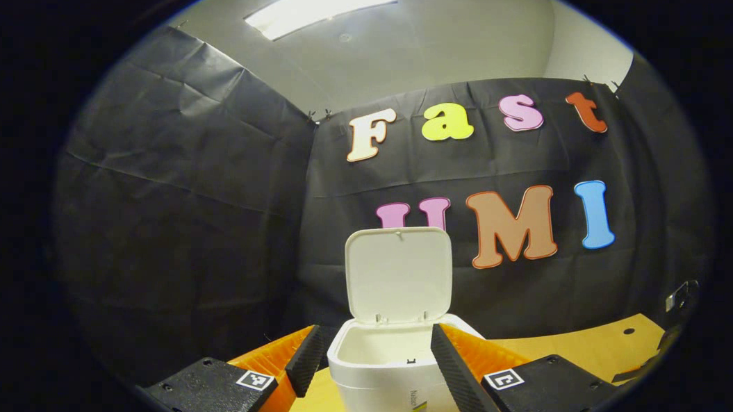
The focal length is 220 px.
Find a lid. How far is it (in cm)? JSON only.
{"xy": [399, 256], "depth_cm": 35.9}
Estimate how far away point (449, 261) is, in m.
0.354
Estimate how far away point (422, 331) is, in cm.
34.2
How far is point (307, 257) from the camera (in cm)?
102.2
